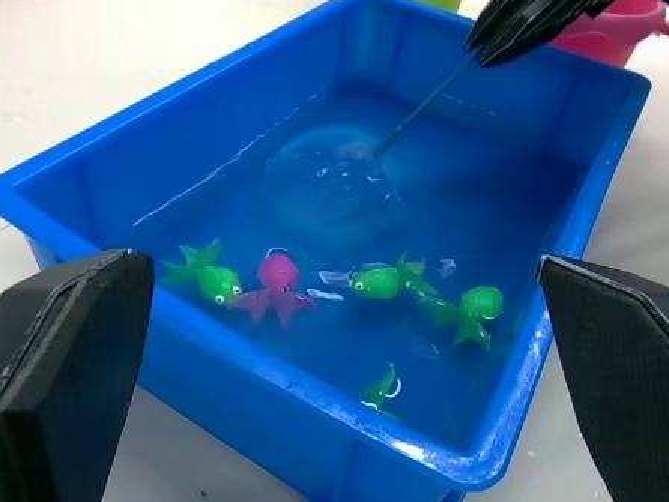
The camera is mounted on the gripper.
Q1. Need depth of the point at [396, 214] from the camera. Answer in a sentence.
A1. It's 32 centimeters away.

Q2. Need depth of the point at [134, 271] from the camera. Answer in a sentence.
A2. It's 9 centimeters away.

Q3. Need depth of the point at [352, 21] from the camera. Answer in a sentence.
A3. It's 38 centimeters away.

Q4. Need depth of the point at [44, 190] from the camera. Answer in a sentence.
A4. It's 23 centimeters away.

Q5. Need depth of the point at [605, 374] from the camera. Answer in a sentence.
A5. It's 8 centimeters away.

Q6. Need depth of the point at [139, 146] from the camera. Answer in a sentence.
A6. It's 26 centimeters away.

